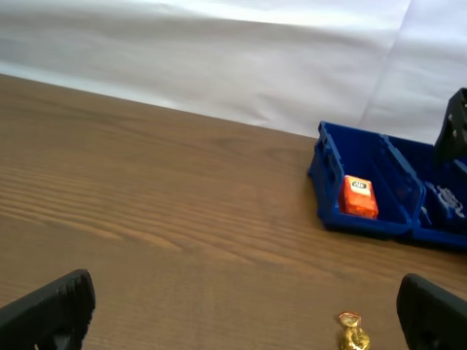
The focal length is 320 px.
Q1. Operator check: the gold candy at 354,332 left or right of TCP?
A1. right

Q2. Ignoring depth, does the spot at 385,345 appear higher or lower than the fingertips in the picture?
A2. lower

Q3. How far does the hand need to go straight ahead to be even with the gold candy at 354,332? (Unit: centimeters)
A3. 11.5 cm

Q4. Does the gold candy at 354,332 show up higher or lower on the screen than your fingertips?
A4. lower

